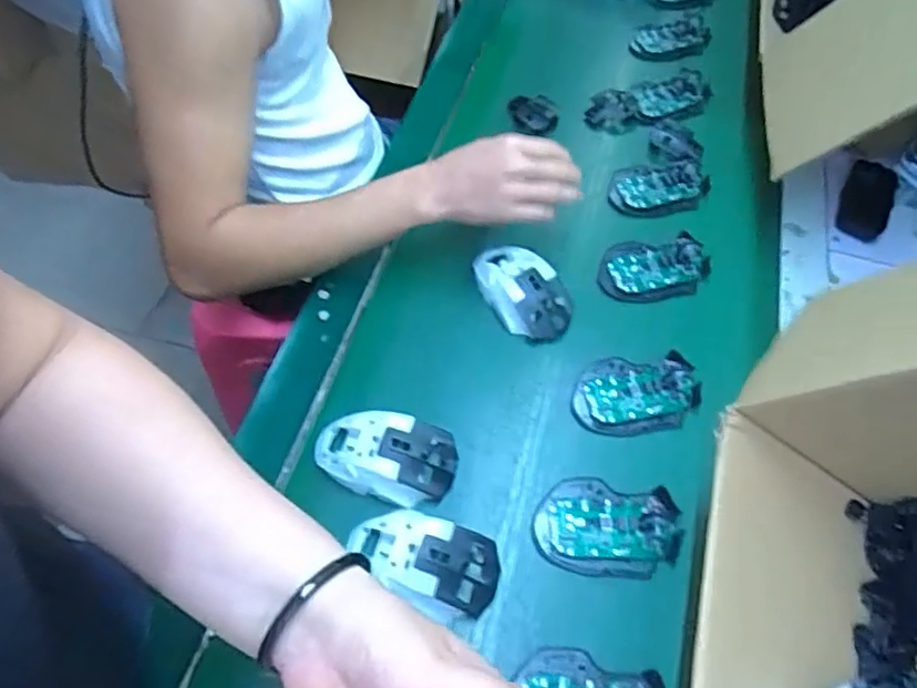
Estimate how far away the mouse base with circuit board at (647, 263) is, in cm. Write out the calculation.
Opposite edges: (597, 280), (710, 260)
Physical size ≈ 11.8 cm
Size in pixels = √((710 − 597)² + (280 − 260)²) = 115 px
Focal length ≈ 660 px
Distance from the camera = focal length × physical size / size in pixels = 660 × 11.8 / 115 = 67.7 cm
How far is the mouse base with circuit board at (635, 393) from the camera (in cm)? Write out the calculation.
Opposite edges: (570, 402), (701, 388)
Physical size ≈ 11.9 cm
Size in pixels = √((701 − 570)² + (402 − 388)²) = 132 px
Distance from the camera = focal length × physical size / size in pixels = 660 × 11.9 / 132 = 59.5 cm
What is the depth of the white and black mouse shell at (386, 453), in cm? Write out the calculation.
Opposite edges: (318, 435), (454, 480)
Physical size ≈ 11.7 cm
Size in pixels = √((454 − 318)² + (480 − 435)²) = 143 px
Distance from the camera = focal length × physical size / size in pixels = 660 × 11.7 / 143 = 54.0 cm
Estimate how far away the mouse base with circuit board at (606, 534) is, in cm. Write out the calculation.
Opposite edges: (531, 520), (682, 539)
Physical size ≈ 12.2 cm
Size in pixels = √((682 − 531)² + (539 − 520)²) = 152 px
Distance from the camera = focal length × physical size / size in pixels = 660 × 12.2 / 152 = 53.0 cm
